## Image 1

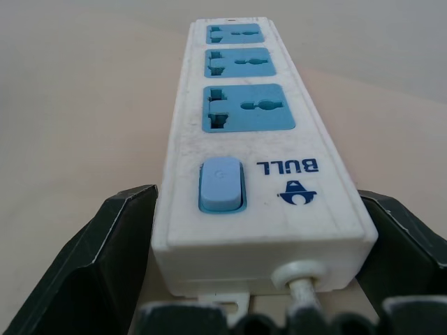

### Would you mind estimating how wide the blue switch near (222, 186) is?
0.011 m

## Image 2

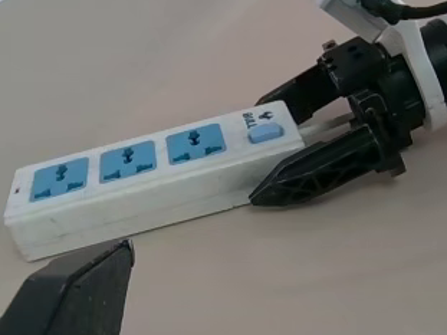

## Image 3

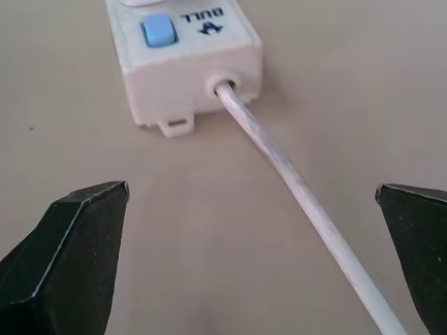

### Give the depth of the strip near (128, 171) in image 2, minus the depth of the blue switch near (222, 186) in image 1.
0.263 m

